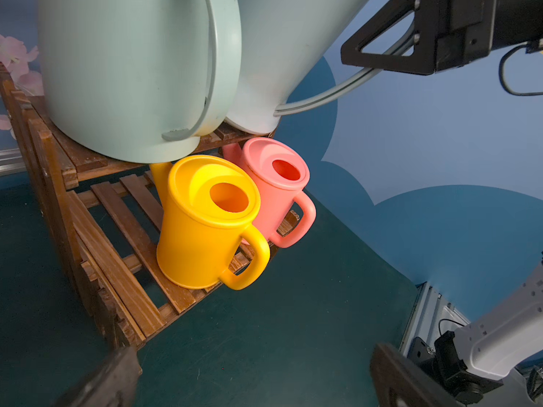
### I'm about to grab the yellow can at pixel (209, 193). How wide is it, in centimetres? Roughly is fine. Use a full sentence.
For the yellow can at pixel (209, 193), the width is 9 cm.

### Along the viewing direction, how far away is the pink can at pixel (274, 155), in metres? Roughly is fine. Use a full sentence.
In this image, the depth of the pink can at pixel (274, 155) is roughly 0.31 m.

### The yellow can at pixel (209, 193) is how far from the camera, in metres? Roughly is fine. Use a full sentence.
The estimated depth of the yellow can at pixel (209, 193) from the camera is 0.23 m.

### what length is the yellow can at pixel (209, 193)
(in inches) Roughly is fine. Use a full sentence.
The true length of the yellow can at pixel (209, 193), not its pixel size, is 5 in.

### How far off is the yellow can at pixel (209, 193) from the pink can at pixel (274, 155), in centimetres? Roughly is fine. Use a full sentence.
The distance from the pink can at pixel (274, 155) to the yellow can at pixel (209, 193) is 12 cm.

